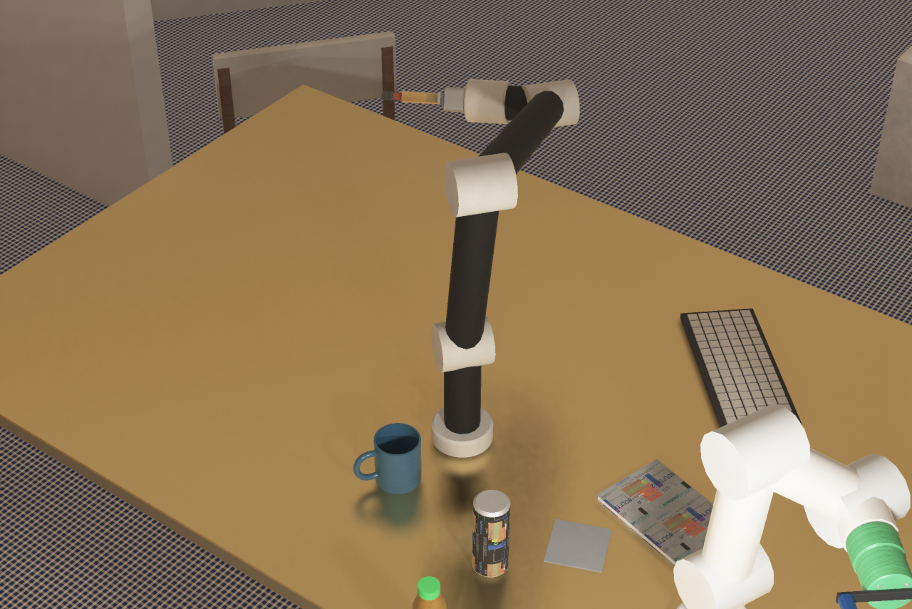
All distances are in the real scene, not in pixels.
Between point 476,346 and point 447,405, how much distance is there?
139 millimetres

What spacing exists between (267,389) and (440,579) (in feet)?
1.655

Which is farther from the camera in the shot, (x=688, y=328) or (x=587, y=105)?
(x=587, y=105)

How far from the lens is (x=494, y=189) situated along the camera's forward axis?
6.590 ft

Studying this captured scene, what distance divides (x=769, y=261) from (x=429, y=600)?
2456mm

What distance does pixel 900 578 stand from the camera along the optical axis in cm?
180.3

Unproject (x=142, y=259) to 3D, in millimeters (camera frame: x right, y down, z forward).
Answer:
(-580, -84, 2813)

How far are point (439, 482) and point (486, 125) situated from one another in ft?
8.443

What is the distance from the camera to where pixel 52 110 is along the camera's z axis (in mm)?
4359

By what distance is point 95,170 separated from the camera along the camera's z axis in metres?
4.383

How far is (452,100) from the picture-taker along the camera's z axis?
2549mm

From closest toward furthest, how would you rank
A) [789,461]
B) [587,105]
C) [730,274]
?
[789,461] → [730,274] → [587,105]

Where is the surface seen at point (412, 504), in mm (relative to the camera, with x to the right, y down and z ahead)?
(-66, 306, 2326)

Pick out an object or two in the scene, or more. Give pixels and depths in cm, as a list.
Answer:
- keyboard [735, 363]: 256.1 cm
- can [491, 533]: 214.9 cm

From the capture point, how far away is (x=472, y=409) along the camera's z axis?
2372 mm

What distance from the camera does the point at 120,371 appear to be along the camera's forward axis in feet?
8.420

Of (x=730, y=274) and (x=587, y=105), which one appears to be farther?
(x=587, y=105)

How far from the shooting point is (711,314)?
2662 millimetres
